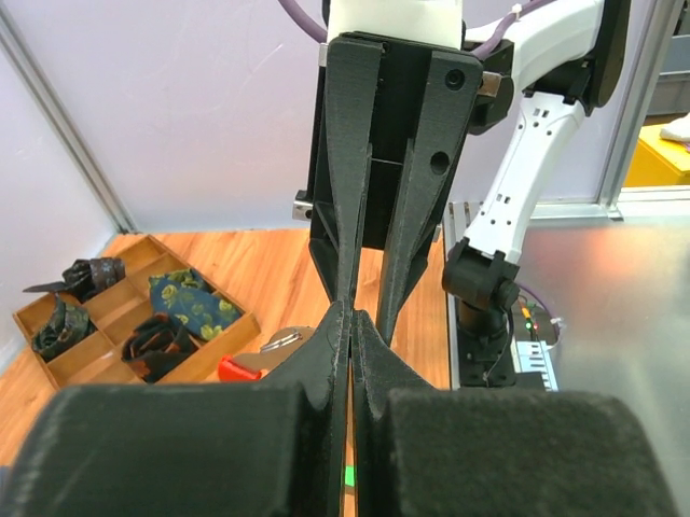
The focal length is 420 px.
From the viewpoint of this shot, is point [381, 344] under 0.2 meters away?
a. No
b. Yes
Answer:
b.
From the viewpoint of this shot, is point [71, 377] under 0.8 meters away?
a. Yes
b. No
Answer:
a.
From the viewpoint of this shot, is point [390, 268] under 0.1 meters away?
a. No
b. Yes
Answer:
a.
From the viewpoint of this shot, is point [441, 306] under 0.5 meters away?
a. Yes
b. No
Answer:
b.
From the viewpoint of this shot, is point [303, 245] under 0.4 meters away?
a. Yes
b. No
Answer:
b.
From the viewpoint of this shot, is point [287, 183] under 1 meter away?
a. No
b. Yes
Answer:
b.
